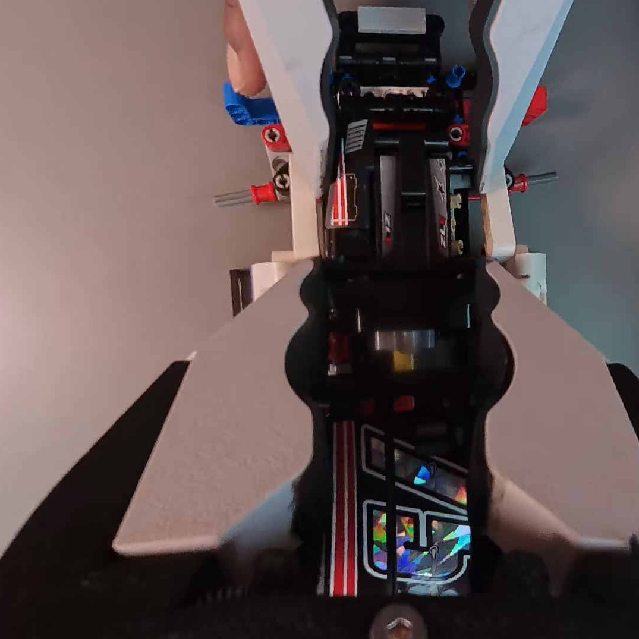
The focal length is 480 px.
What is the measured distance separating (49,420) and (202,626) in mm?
175

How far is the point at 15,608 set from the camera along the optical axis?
6.4cm

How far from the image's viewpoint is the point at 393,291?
14.6cm

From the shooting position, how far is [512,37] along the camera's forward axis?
0.115 m

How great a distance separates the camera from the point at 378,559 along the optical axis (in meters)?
0.130

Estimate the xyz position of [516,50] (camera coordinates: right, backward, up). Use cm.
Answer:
(5.3, -11.6, 7.1)

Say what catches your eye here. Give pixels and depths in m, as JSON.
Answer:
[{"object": "lego car", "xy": [400, 207], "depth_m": 0.146}]

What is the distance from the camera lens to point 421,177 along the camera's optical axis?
0.473ft

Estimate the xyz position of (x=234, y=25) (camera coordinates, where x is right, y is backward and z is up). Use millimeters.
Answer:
(-23, -149, 89)

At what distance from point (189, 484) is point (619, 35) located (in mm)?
238

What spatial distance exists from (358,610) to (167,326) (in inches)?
6.44

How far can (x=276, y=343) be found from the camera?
10.1 cm

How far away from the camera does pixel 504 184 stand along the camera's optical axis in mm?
153

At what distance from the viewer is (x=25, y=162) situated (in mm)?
200
